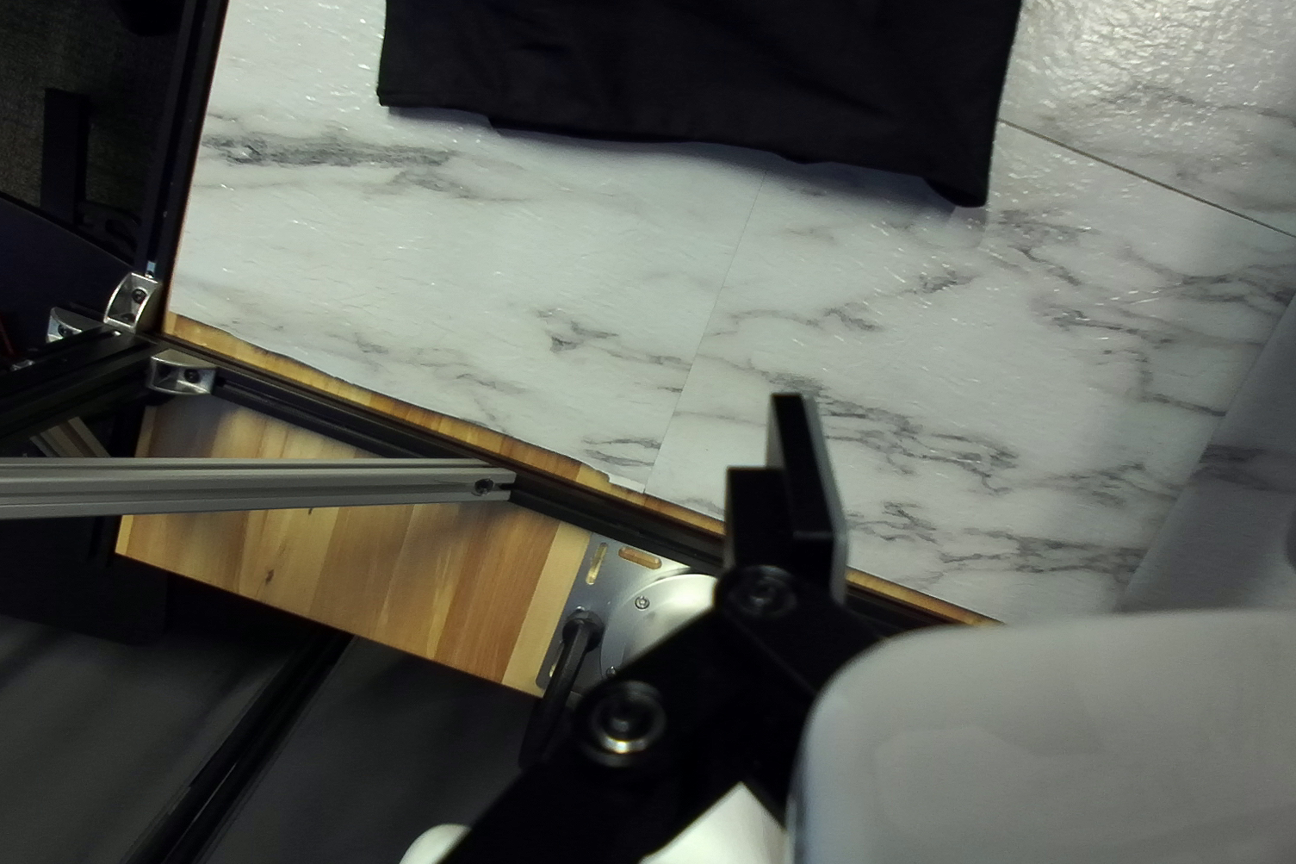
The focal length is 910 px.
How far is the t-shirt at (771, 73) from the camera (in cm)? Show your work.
Real size ~ 34.0 cm
Opposite edges: (380, 73), (1005, 73)
Size in pixels = 1005 - 380 = 625 px
Distance = focal length * real size / size in pixels = 910 * 34.0 / 625 = 49.5 cm
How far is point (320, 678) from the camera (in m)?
1.052
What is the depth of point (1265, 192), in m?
0.504
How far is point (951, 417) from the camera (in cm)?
54.8
